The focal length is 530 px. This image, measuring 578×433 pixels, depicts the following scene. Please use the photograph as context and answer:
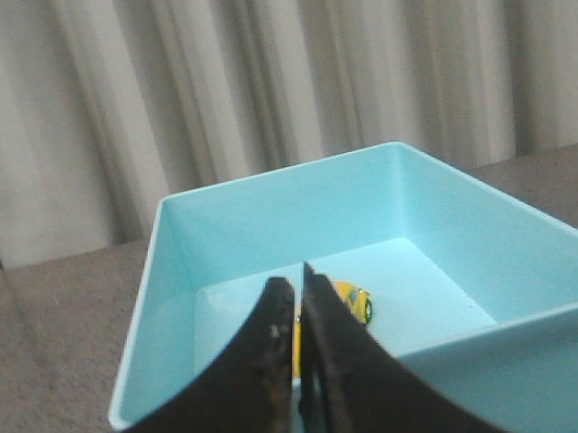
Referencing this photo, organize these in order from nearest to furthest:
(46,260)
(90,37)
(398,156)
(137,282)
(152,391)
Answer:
(152,391) < (398,156) < (137,282) < (90,37) < (46,260)

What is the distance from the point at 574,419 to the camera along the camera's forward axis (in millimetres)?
255

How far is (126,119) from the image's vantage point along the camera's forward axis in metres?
0.655

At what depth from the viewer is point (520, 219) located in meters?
0.327

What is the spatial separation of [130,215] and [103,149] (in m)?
0.094

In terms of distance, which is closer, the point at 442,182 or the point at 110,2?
the point at 442,182

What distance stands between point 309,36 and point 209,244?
29.6cm

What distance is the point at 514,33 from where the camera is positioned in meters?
0.675

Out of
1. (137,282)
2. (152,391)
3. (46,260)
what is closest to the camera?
(152,391)

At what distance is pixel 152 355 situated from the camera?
29.2cm

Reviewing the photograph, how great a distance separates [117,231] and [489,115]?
20.47 inches

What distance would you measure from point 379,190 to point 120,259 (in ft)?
1.085

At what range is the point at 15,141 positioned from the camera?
0.660m

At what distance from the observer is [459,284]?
0.434m

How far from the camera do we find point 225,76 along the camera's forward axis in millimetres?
644

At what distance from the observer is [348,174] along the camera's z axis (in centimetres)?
52.0

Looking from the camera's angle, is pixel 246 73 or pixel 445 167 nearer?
pixel 445 167

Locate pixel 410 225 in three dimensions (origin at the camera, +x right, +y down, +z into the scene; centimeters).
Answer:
(11.7, 0.8, 51.7)

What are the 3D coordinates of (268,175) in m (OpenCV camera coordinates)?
(-0.019, -0.040, 0.510)

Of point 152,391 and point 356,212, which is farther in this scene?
point 356,212

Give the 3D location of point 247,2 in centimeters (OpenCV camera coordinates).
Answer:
(-5.1, -26.3, 64.7)

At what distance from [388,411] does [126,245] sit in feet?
2.204

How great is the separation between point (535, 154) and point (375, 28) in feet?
0.922
